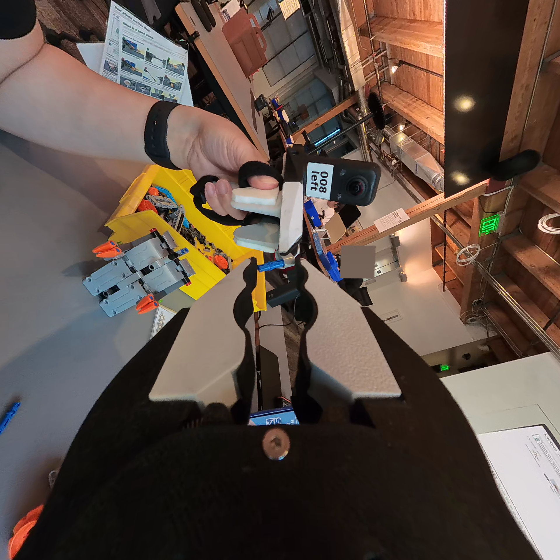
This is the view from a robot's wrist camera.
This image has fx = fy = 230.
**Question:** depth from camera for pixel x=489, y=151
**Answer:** 2718 mm

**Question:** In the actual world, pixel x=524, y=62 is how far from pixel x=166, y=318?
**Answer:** 3597 mm

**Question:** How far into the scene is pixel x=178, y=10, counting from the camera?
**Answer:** 1013 mm

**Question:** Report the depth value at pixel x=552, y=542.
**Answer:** 312 mm

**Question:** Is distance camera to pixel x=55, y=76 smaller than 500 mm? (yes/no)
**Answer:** Yes

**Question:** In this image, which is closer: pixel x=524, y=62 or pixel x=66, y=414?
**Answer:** Pixel x=66, y=414

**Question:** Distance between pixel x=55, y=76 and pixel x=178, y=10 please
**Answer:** 1281 mm

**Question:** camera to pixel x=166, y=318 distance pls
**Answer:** 378 mm

